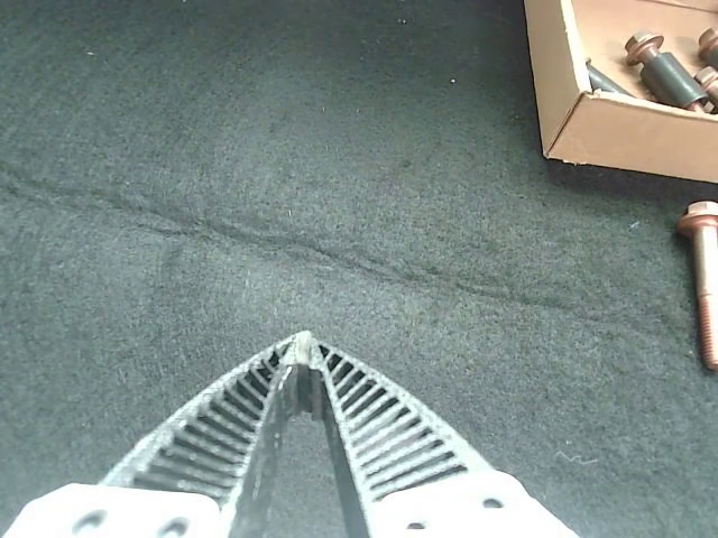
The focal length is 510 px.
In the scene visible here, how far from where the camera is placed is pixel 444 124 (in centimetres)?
24.8

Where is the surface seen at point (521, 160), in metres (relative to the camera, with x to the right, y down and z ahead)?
(0.081, -0.048, 0.242)

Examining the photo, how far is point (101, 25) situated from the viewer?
0.256 m

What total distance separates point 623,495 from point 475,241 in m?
0.106

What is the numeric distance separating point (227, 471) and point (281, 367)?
34 millimetres

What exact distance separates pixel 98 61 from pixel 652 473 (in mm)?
290

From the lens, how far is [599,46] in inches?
11.21

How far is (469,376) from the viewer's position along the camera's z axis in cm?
18.8

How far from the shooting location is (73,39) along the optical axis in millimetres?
249

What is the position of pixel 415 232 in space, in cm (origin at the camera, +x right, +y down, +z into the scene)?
(2.8, -1.2, 21.6)

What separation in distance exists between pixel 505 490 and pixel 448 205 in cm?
16.1

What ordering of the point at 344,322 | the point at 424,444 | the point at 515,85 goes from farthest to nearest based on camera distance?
1. the point at 515,85
2. the point at 344,322
3. the point at 424,444

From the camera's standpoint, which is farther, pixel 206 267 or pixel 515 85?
pixel 515 85

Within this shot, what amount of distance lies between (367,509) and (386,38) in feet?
0.829

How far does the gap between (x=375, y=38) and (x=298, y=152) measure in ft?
0.295

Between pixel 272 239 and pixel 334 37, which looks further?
pixel 334 37

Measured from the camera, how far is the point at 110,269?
7.60 inches

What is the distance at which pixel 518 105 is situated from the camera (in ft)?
0.853

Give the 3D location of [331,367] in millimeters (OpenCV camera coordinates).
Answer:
(-4, 24, 117)

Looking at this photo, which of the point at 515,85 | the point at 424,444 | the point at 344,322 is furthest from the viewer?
the point at 515,85

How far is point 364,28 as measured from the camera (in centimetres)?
27.6

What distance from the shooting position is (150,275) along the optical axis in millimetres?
194
